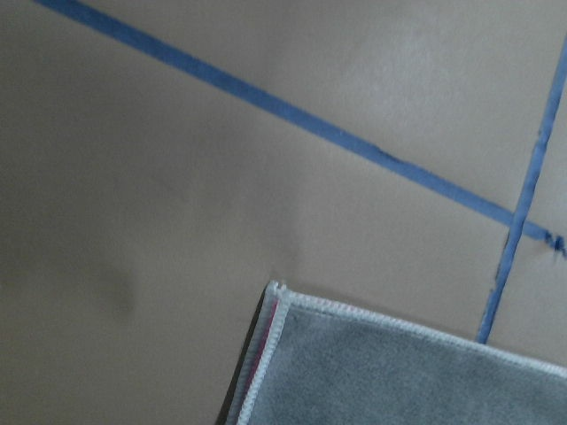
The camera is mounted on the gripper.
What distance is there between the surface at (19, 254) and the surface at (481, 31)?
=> 298 millimetres
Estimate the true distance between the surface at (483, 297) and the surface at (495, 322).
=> 19 millimetres
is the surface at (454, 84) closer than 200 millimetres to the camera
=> no
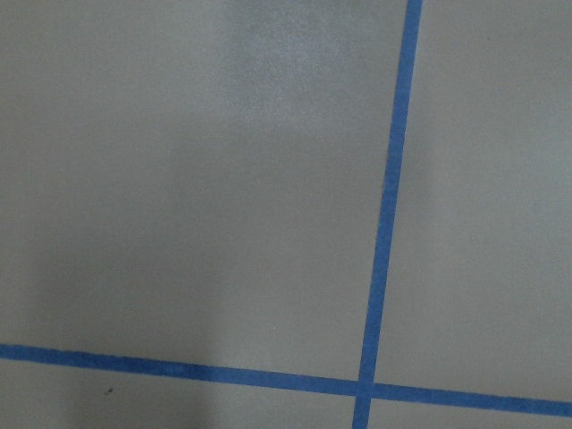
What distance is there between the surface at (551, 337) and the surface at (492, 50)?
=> 195 millimetres
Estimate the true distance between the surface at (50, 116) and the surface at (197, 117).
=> 90 millimetres
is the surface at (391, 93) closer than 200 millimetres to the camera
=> no
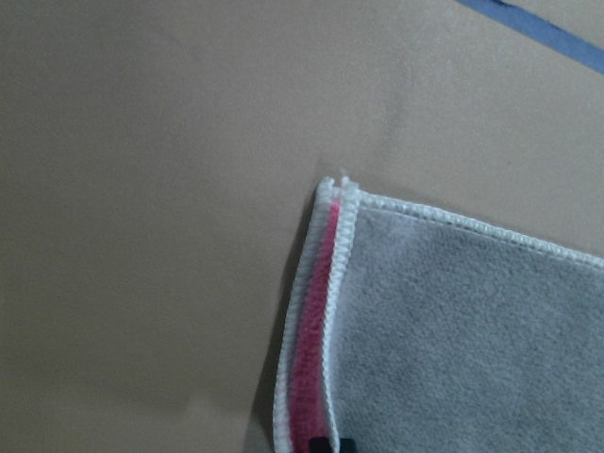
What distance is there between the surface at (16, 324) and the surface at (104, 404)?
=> 41 millimetres
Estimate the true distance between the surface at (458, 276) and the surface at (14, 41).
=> 184 millimetres
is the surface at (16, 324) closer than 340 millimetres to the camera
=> yes
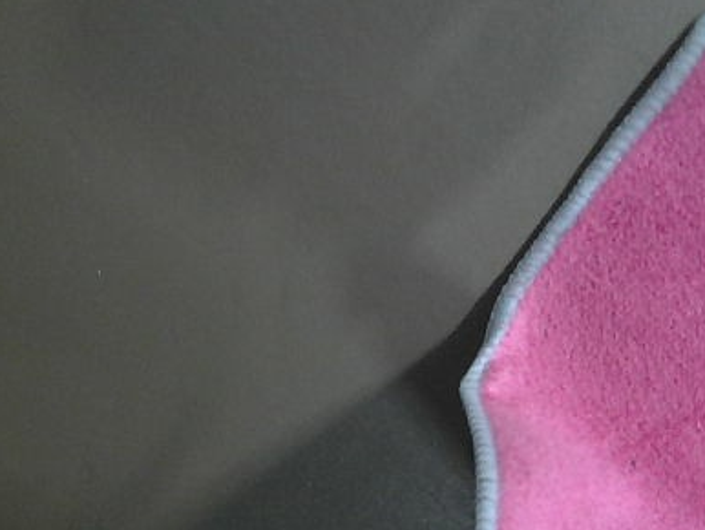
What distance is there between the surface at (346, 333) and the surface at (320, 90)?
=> 69 millimetres
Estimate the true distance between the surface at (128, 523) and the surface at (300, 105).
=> 136 millimetres
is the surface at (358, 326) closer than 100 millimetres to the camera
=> no
